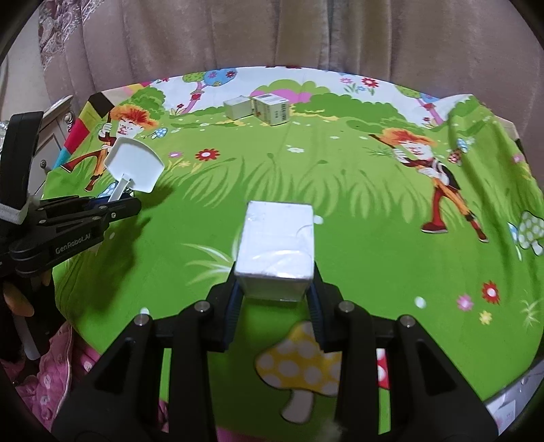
> Say the depth of the spot at pixel 124,233.
19.1cm.
> Report the depth value at the spot at pixel 363,52.
36.8cm.
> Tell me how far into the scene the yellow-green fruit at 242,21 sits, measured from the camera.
I don't see a yellow-green fruit.
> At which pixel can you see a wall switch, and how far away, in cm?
I can't answer that: there isn't a wall switch in the photo.
> Locate a white box and estimate the distance from the camera (cm).
277,245, 9.0cm
